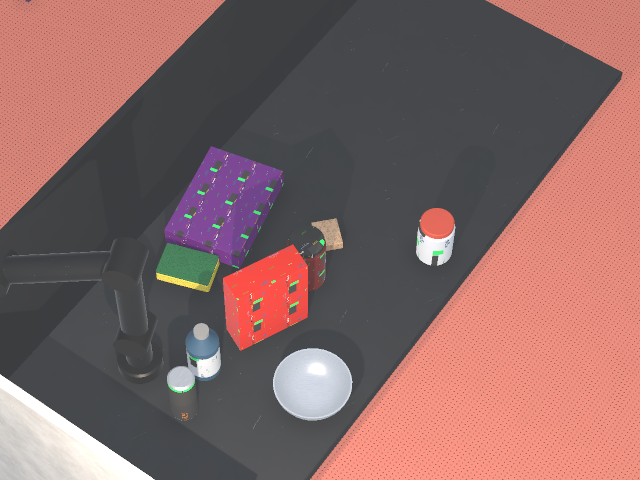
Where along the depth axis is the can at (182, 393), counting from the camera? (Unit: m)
Approx. 3.09 metres

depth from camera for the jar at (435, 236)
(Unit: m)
Approx. 3.30 metres

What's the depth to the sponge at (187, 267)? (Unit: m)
Approx. 3.35 metres

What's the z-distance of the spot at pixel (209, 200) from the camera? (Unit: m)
Approx. 3.42 metres

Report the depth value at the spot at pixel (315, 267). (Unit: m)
Approx. 3.28 metres

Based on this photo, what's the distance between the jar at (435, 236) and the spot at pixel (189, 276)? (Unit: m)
Approx. 0.51 metres

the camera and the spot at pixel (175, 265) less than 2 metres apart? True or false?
False

